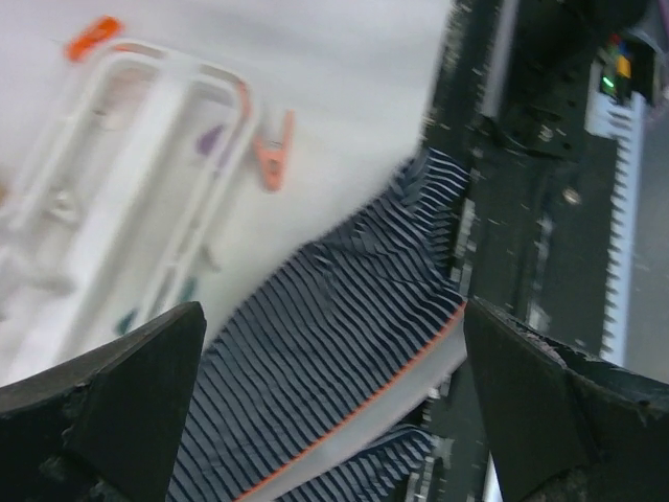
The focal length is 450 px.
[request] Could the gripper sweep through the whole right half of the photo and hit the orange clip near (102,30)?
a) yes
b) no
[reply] b
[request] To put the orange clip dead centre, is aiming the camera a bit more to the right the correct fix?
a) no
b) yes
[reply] a
